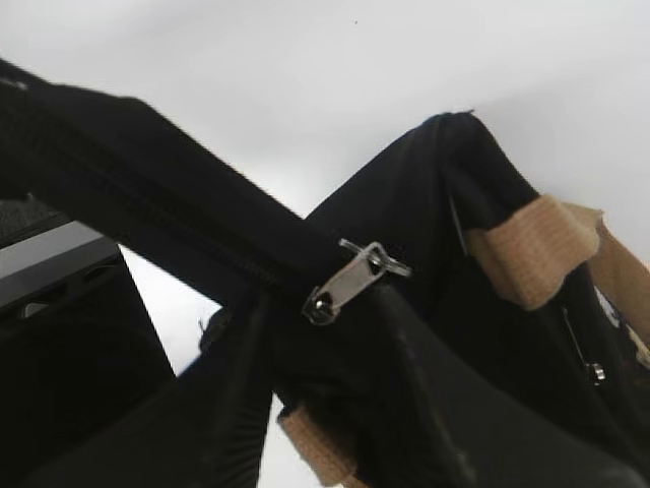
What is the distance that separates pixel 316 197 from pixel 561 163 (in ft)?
0.51

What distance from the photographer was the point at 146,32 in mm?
342

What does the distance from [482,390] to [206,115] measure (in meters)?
0.30

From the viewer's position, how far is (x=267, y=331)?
0.11 m

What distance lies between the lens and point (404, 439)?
8.5 centimetres

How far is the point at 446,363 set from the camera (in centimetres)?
8.5

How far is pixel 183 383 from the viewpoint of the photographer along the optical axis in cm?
7.9

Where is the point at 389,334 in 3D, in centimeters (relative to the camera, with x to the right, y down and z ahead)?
(1.2, 2.1, 9.5)

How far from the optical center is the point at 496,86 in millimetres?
317

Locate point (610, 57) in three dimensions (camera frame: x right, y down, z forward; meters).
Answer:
(0.174, -0.103, 0.308)

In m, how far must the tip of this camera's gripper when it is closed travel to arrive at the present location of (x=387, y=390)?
0.03

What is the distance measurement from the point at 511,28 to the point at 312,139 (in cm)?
14.2

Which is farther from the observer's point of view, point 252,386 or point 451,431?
point 252,386

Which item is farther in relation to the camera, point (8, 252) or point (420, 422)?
point (8, 252)

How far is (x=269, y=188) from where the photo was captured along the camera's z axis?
1.104 feet

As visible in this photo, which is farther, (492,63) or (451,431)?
(492,63)

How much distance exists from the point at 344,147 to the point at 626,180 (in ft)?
0.57

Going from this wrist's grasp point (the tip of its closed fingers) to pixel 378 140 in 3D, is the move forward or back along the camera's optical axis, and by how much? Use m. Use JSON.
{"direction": "forward", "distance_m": 0.205}

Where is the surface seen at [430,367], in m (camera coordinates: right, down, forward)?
(0.017, 0.024, 0.083)

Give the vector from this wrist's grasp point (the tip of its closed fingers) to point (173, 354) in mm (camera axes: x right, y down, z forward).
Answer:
(-106, 64, 227)

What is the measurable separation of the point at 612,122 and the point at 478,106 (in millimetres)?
81

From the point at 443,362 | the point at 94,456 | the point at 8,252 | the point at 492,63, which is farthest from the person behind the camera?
the point at 8,252

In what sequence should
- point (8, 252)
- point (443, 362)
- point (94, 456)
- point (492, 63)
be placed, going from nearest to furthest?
point (94, 456) → point (443, 362) → point (492, 63) → point (8, 252)

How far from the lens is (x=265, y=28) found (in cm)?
33.2

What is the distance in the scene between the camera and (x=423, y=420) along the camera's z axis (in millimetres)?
70

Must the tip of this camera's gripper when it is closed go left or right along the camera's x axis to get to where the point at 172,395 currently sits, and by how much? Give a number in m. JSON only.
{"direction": "left", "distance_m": 0.022}
